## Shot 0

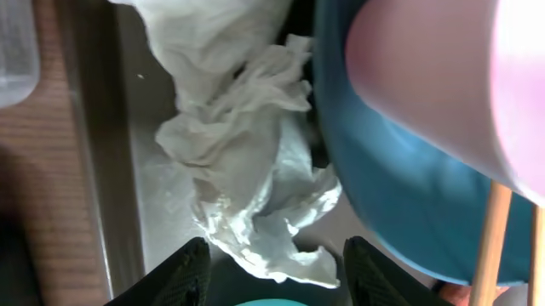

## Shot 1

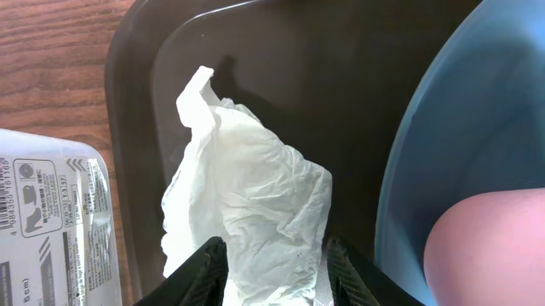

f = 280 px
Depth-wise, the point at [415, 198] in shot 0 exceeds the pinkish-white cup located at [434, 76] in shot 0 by 0.085 m.
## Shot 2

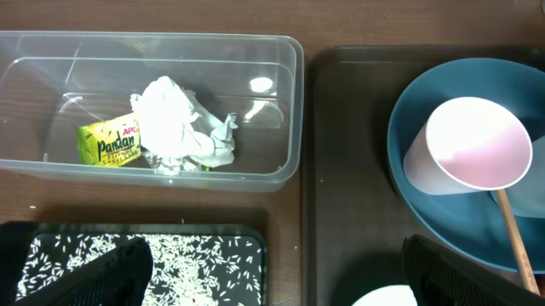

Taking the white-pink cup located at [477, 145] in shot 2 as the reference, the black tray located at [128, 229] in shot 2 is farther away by 0.043 m.
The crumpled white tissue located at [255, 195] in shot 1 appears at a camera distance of 0.106 m.
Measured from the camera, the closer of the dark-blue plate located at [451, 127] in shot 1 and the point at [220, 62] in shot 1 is the dark-blue plate located at [451, 127] in shot 1.
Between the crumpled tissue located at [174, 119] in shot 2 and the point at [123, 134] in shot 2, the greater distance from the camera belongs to the point at [123, 134] in shot 2.
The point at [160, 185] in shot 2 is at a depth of 0.307 m.
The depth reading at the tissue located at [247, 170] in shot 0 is 0.103 m.
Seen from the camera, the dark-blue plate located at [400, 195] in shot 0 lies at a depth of 0.141 m.
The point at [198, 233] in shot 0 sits 0.141 m from the camera.
